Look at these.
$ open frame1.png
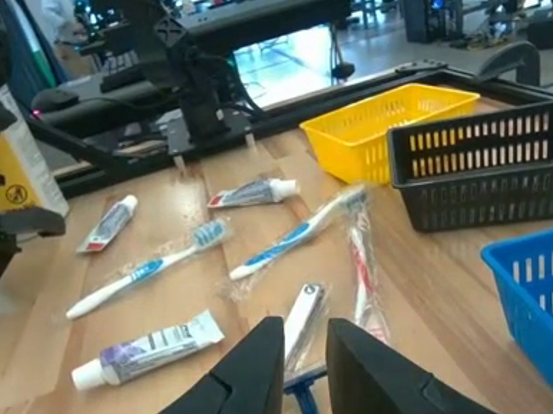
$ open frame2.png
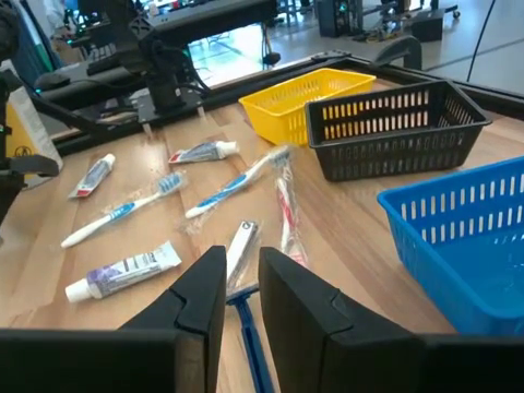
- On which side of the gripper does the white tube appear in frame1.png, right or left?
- left
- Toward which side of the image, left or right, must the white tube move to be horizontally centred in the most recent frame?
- right
